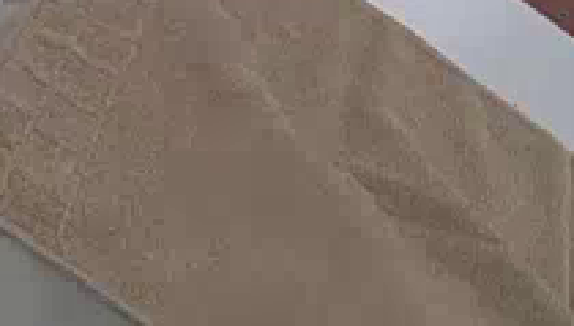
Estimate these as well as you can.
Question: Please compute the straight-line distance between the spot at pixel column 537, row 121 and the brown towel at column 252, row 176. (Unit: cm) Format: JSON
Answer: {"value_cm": 29}

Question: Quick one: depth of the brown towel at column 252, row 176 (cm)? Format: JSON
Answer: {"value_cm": 33}

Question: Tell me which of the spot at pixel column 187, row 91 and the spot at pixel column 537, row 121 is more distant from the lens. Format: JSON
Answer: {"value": "spot at pixel column 537, row 121"}

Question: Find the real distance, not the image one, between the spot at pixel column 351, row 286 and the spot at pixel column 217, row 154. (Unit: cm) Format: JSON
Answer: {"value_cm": 10}

